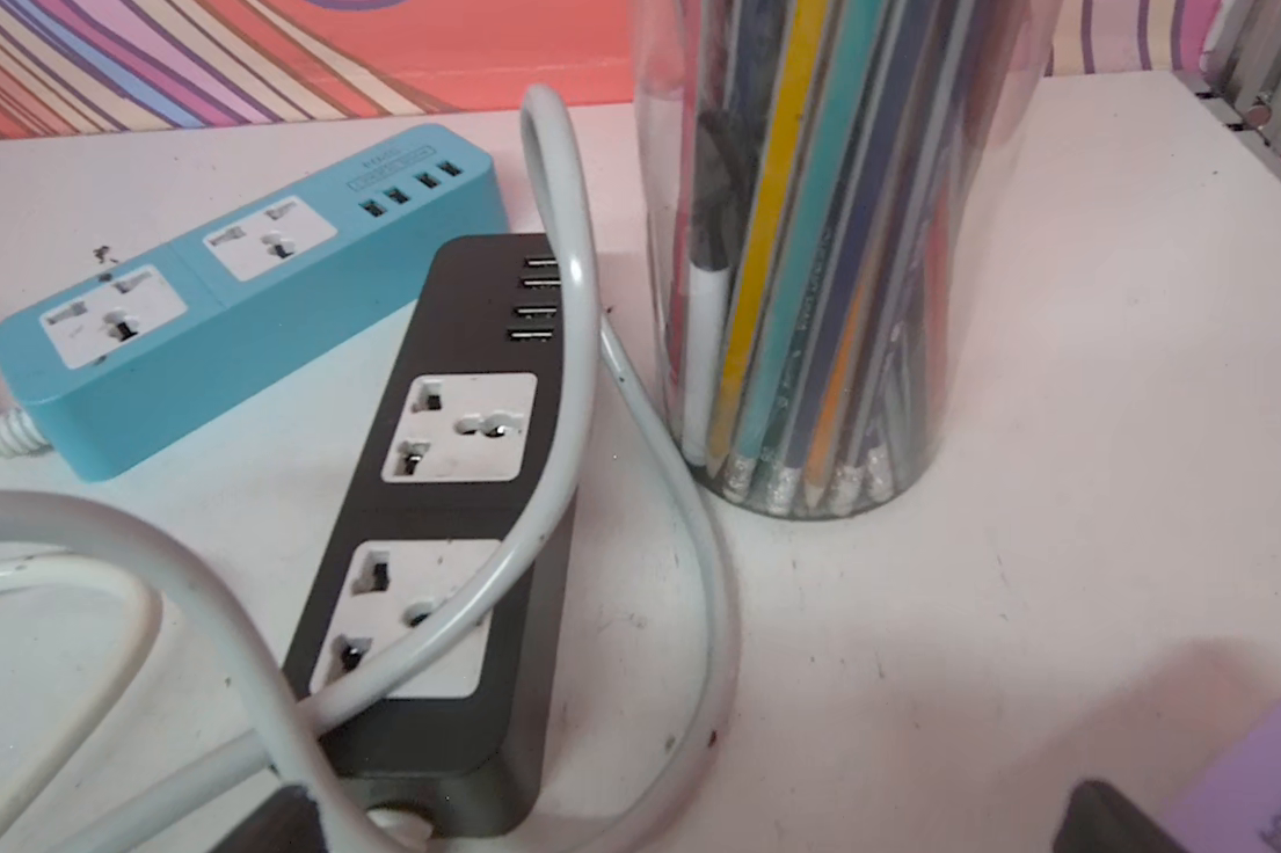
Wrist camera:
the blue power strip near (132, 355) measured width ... 2.3 inches
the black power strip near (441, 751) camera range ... 5.7 inches
